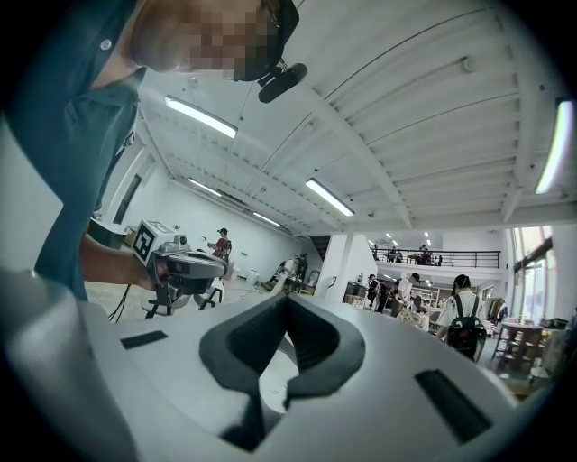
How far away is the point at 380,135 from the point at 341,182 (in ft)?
3.560

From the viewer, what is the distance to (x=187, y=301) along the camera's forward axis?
109.6 cm

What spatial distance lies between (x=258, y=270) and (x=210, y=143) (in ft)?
14.134

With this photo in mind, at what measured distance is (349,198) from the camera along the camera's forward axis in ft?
8.522

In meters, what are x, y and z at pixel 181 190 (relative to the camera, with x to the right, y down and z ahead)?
(-3.821, -1.391, 4.029)

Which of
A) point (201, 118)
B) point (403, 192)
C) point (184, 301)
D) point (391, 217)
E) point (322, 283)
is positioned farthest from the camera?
point (322, 283)

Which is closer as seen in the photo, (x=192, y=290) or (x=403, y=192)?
(x=192, y=290)

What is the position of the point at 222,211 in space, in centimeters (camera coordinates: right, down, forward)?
(-242.3, -66.4, 464.6)

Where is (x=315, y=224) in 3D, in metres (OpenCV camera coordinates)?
(0.904, -0.186, 4.461)

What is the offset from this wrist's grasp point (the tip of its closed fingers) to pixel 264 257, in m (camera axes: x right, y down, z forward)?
(-0.920, 1.014, 5.004)

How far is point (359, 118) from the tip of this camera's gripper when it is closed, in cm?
173.5

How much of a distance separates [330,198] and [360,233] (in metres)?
1.732

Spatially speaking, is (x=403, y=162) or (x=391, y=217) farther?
(x=391, y=217)

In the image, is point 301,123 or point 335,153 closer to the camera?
point 301,123

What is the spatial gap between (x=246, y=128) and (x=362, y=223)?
3320 mm

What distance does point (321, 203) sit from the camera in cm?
321.3

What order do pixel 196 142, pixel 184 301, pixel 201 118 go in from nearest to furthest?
pixel 184 301 → pixel 201 118 → pixel 196 142

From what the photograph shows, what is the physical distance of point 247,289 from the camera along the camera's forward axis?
429.8 cm

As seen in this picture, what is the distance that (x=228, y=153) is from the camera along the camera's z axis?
2367mm

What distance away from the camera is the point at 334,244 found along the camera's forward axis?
4.161 m

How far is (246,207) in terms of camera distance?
4.567 metres

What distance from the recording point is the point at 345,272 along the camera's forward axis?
3208 millimetres

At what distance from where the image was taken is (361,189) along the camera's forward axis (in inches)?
85.13

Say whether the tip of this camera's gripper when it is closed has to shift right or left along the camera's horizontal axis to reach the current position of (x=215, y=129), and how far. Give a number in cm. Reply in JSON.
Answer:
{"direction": "left", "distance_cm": 123.7}

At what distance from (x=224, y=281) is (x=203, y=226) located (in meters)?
2.096

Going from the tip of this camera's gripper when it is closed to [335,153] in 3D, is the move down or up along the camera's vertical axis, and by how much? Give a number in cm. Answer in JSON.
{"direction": "up", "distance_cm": 110.1}

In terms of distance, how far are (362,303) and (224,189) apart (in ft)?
16.317
